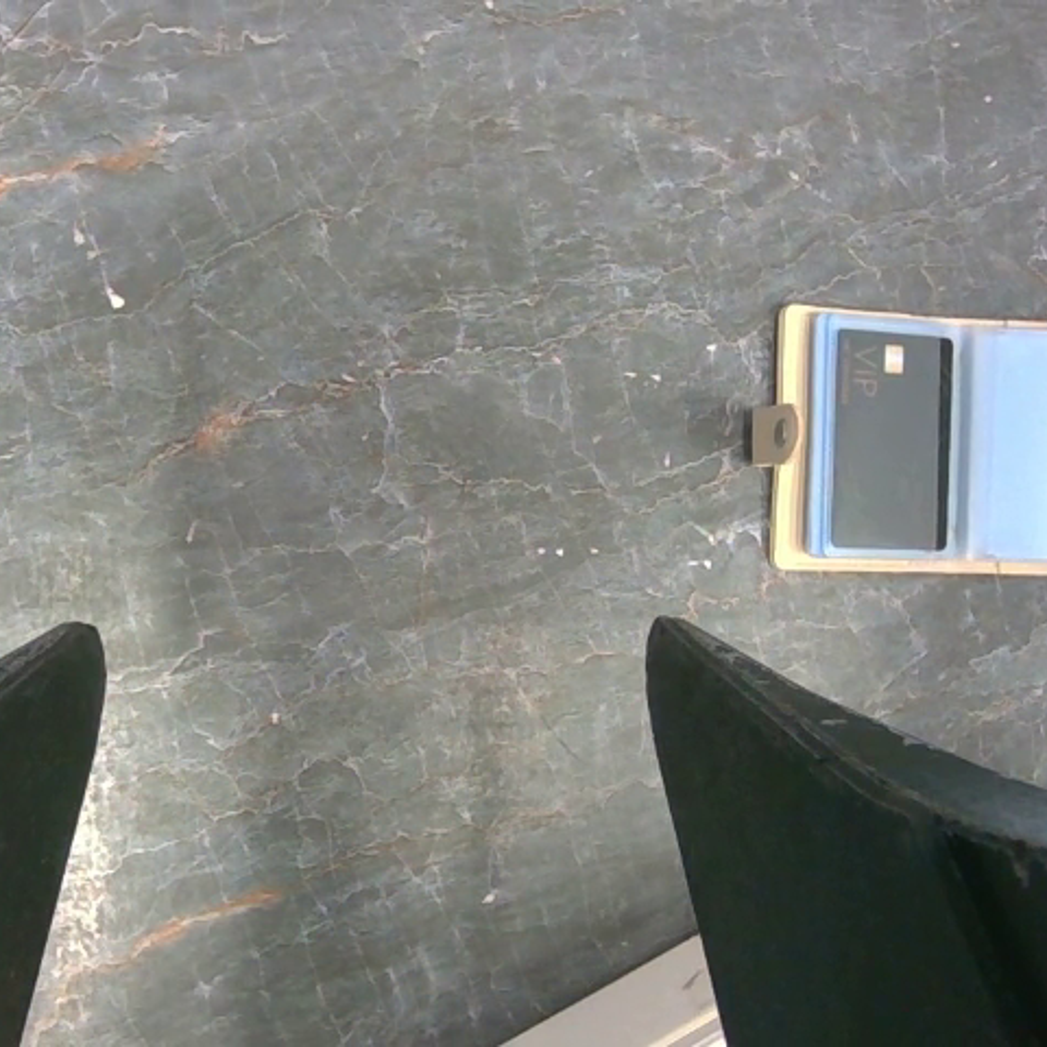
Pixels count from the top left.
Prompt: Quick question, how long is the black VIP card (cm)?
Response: 8.5 centimetres

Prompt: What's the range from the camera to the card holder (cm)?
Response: 37.8 centimetres

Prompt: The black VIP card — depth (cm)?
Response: 37.2 centimetres

